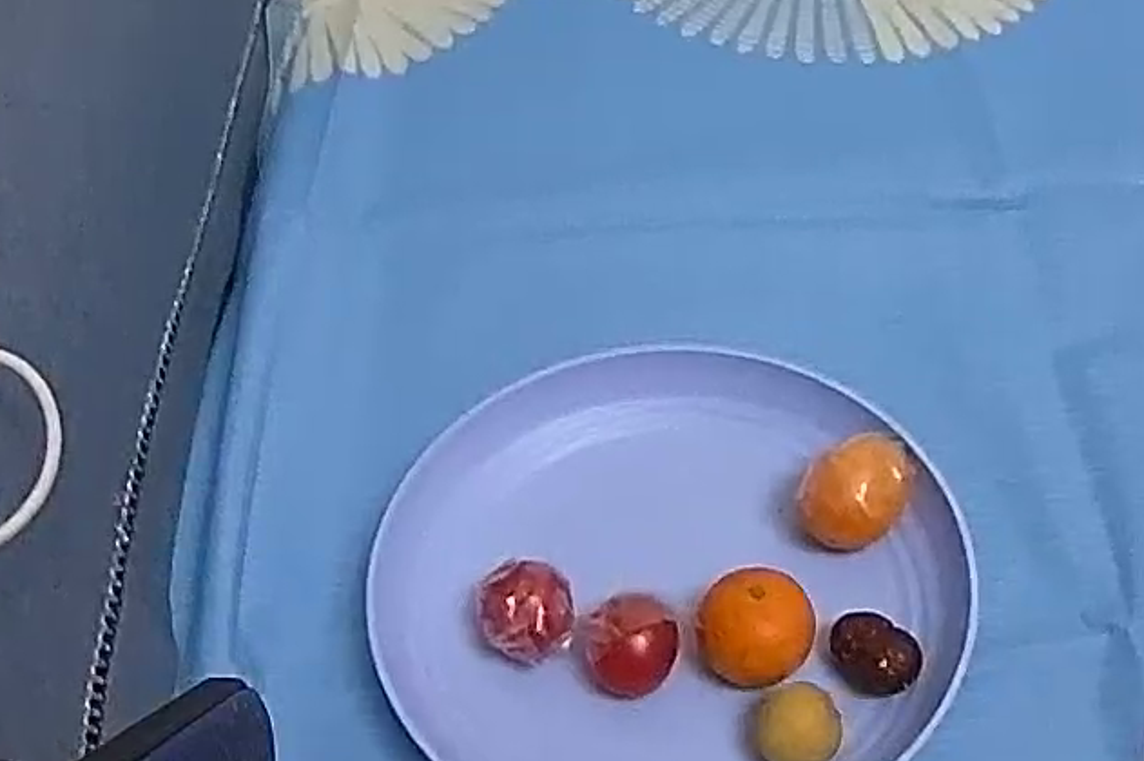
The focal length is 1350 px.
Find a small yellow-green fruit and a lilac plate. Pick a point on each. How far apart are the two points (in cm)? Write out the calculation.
Small yellow-green fruit: pixel (798, 725), depth ≈ 40.7 cm
Lilac plate: pixel (470, 734), depth ≈ 41.6 cm
Difference in the image plane ≈ 10.4 cm
Depth difference = 41.6 - 40.7 = 0.9 cm
Distance = sqrt(difference in the image plane^2 + depth difference^2) = sqrt(10.4^2 + 0.9^2) = 10.4 cm
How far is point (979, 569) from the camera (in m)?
0.466
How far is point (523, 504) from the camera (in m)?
0.476
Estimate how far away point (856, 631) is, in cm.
43.0
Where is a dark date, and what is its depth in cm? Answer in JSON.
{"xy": [872, 651], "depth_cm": 42.4}
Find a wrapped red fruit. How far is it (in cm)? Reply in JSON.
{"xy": [524, 613], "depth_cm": 42.5}
